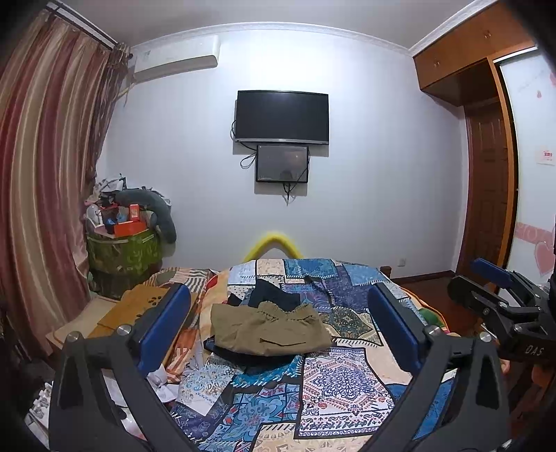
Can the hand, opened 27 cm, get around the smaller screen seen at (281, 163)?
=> No.
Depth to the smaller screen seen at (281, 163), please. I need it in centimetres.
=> Around 156.8 cm.
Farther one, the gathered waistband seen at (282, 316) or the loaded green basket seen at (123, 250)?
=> The loaded green basket.
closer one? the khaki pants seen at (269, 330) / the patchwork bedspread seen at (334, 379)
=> The patchwork bedspread.
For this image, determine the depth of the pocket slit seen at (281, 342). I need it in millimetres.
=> Around 484 mm.
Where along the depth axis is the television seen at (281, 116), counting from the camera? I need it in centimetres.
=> Around 150.3 cm.
